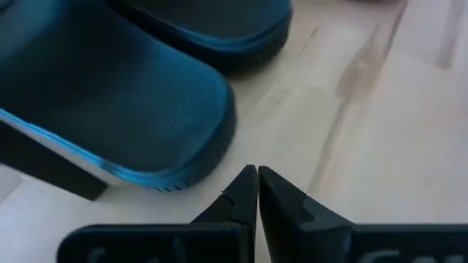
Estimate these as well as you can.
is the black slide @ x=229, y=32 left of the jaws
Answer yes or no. yes
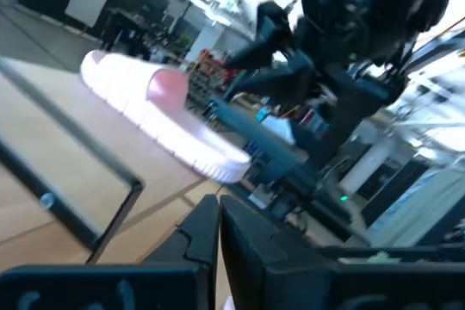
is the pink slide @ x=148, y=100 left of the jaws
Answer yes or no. yes
